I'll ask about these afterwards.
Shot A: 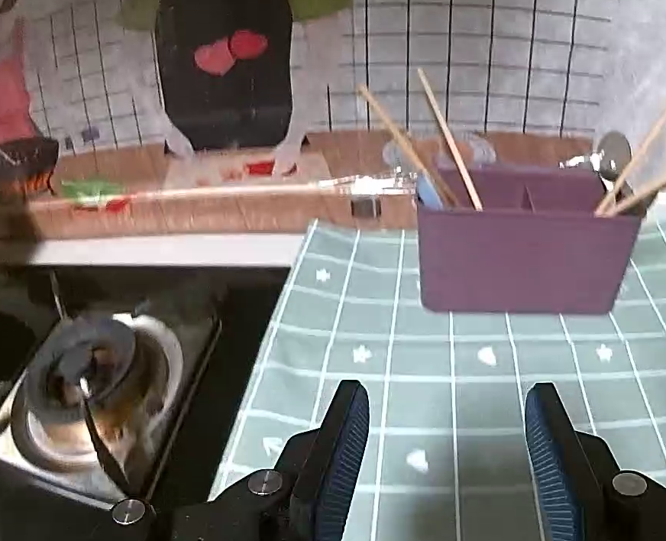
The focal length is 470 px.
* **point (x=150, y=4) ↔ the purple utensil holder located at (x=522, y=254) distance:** 46.4 cm
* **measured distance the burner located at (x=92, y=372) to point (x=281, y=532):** 32.9 cm
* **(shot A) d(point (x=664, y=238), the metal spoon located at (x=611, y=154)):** 15.0 cm
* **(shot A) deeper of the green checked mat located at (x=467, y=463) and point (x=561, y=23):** point (x=561, y=23)
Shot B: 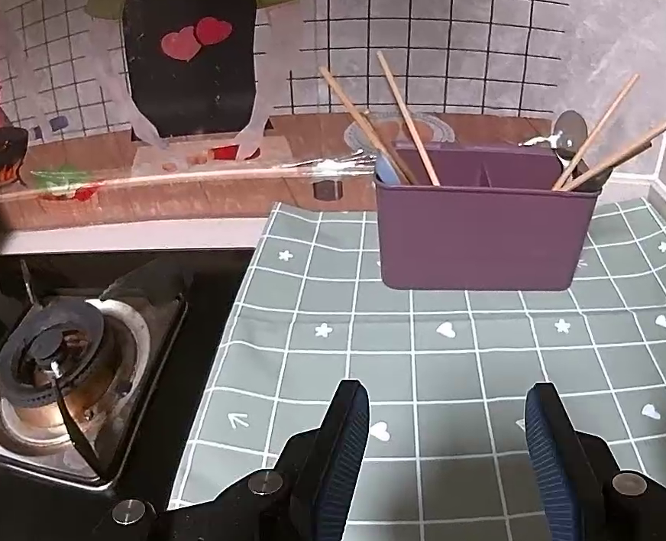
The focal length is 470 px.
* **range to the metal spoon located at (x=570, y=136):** 37.8 cm
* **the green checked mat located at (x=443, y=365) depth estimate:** 33.9 cm
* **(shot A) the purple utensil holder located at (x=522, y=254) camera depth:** 35.0 cm
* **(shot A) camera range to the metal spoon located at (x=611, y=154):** 35.5 cm
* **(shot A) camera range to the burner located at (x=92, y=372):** 33.9 cm
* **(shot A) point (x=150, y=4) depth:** 43.2 cm
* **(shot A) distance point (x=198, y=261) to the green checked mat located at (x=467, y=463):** 36.3 cm
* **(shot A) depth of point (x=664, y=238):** 42.1 cm
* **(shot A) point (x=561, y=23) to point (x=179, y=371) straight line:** 46.5 cm
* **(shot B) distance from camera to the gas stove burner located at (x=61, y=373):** 32.1 cm
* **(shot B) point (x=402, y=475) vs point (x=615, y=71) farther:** point (x=615, y=71)
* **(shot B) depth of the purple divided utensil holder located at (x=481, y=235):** 37.1 cm
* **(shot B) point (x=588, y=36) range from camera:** 38.6 cm
